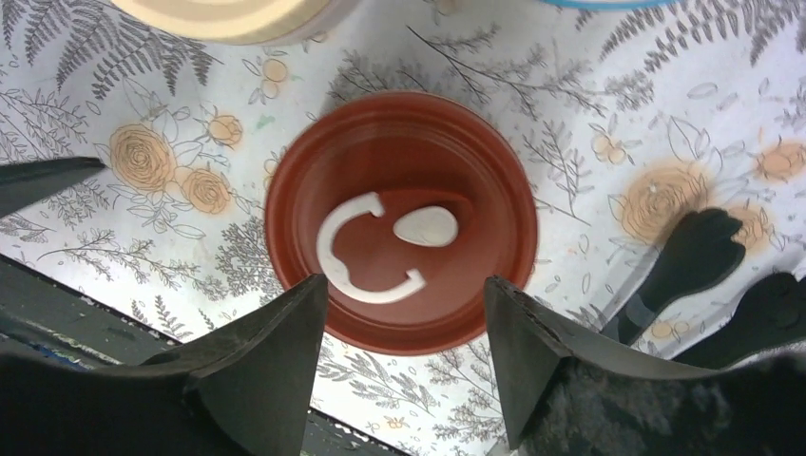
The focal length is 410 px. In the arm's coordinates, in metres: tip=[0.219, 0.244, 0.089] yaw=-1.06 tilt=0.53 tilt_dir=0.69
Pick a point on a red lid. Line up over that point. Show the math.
Red lid: at (401, 154)
Going straight down, the gripper lands at: (411, 258)
Error right in the image ≈ -0.004 m
Error up in the image ≈ 0.042 m
Image right, in the arm's axes = (cos(yaw), sin(yaw)) = (cos(-1.06), sin(-1.06)) = (0.489, -0.872)
Image up, in the arm's axes = (-sin(yaw), cos(yaw)) = (0.872, 0.489)
Move = error right · image right + error up · image up = -0.004 · (0.489, -0.872) + 0.042 · (0.872, 0.489) = (0.035, 0.024) m
Target = tip + move = (0.219, 0.244) + (0.035, 0.024) = (0.254, 0.268) m
Length of the move = √(0.035² + 0.024²) = 0.042 m
Already lined up (within 0.02 m)? 0.042 ≥ 0.02, so no
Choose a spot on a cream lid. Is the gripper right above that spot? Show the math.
Cream lid: at (225, 21)
Going straight down, the gripper lands at: (411, 258)
Error right in the image ≈ -0.065 m
Error up in the image ≈ 0.089 m
Image right, in the arm's axes = (cos(yaw), sin(yaw)) = (cos(-1.06), sin(-1.06)) = (0.489, -0.872)
Image up, in the arm's axes = (-sin(yaw), cos(yaw)) = (0.872, 0.489)
Move = error right · image right + error up · image up = -0.065 · (0.489, -0.872) + 0.089 · (0.872, 0.489) = (0.046, 0.100) m
Target = tip + move = (0.219, 0.244) + (0.046, 0.100) = (0.265, 0.344) m
Length of the move = √(0.046² + 0.100²) = 0.110 m
Lined up (within 0.02 m)? 0.110 ≥ 0.02, so no
